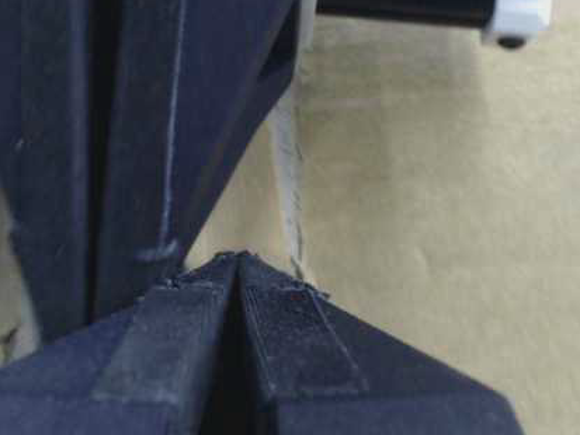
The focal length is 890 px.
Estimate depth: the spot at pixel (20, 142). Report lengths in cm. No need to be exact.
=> 10 cm.
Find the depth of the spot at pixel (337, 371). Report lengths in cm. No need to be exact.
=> 8 cm.
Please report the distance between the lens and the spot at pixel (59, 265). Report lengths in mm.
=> 106 mm.
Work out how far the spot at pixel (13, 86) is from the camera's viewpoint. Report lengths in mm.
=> 101 mm.
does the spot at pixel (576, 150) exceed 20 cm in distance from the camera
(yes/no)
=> No.
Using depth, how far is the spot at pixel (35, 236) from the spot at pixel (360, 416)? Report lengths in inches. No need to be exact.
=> 2 in.
